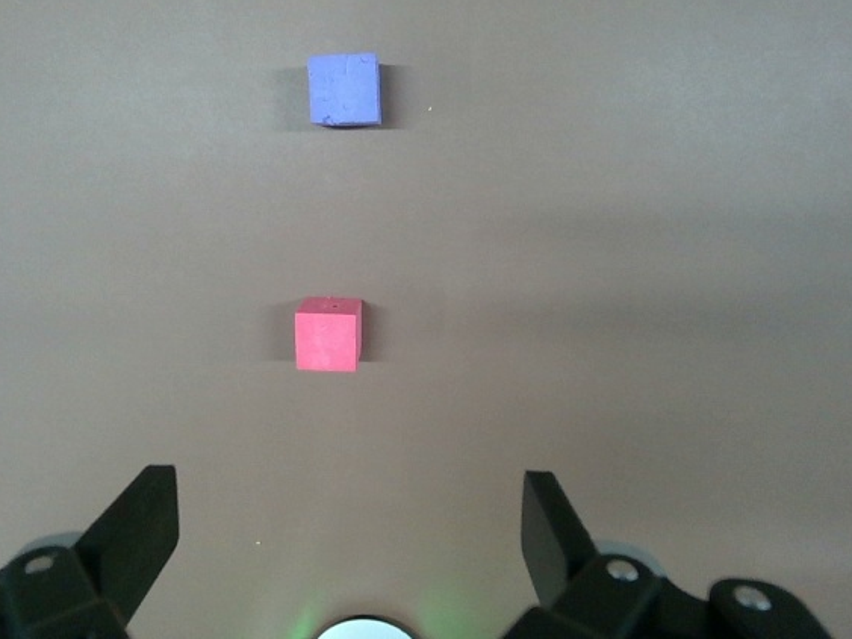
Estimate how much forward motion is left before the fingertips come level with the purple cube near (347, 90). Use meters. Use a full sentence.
For the fingertips to be even with the purple cube near (347, 90), the arm must advance 0.376 m.
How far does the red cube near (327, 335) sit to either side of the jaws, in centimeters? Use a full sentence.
I need to move sideways to line up with the red cube near (327, 335), and the move is 4.9 cm to the left.
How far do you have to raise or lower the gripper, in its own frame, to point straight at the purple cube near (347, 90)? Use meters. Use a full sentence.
The gripper's vertical error to the purple cube near (347, 90), expressed in its own frame, is 0.201 m up.
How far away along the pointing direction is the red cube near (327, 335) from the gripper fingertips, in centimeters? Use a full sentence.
Counting only the direction the gripper points, the red cube near (327, 335) is ahead of the jaw tips by 40.6 cm.
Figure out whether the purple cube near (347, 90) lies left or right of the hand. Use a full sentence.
To center on the purple cube near (347, 90), the arm must translate left.
